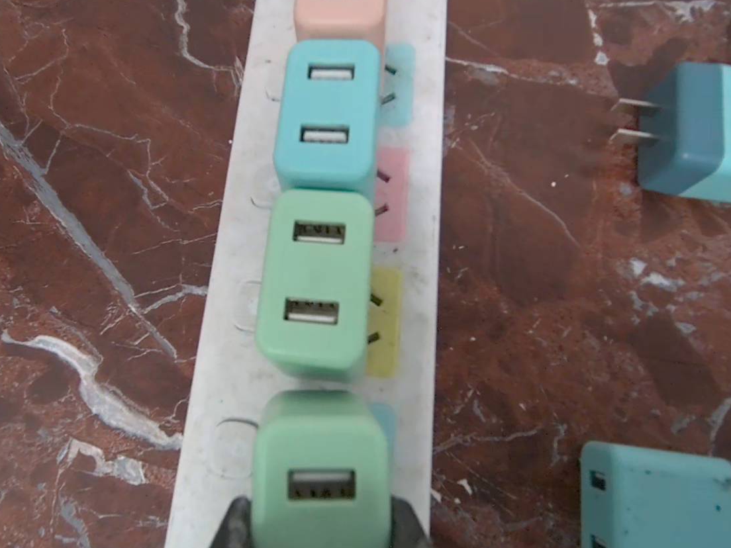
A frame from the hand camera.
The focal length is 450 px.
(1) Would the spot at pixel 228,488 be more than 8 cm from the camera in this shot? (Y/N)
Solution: Y
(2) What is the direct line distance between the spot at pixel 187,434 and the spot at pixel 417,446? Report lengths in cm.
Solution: 7.1 cm
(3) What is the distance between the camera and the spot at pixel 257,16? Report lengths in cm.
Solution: 17.9 cm
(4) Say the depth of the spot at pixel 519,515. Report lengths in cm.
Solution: 16.2 cm
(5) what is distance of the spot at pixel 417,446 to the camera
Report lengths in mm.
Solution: 137 mm
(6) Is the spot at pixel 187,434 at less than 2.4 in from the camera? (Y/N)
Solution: N
